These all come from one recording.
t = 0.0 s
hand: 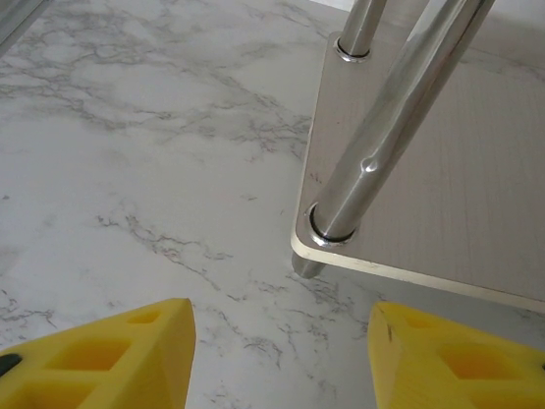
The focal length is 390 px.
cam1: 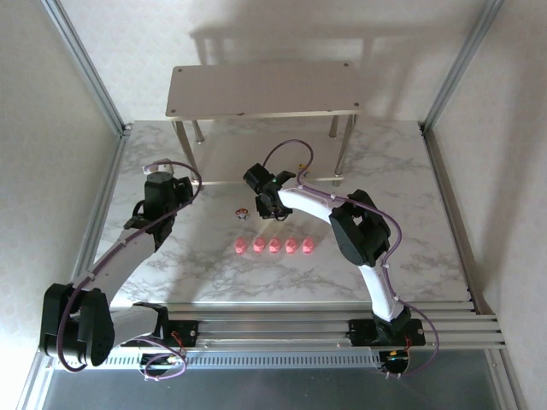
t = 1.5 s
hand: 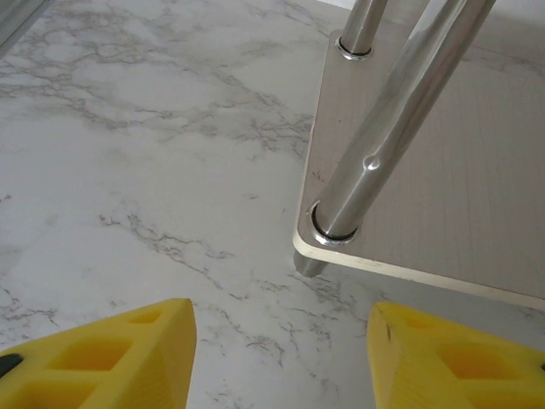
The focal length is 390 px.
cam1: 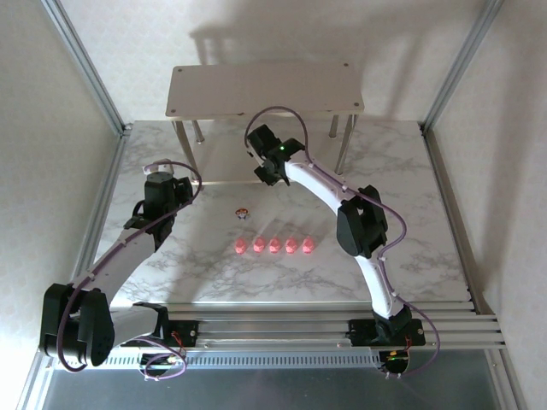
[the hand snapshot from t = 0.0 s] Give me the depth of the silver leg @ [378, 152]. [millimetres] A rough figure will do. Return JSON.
{"answer_mm": 150}

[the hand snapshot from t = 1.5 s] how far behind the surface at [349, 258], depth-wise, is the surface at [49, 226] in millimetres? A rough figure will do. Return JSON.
{"answer_mm": 49}

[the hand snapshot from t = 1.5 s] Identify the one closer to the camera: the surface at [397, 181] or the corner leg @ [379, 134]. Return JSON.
{"answer": "corner leg @ [379, 134]"}

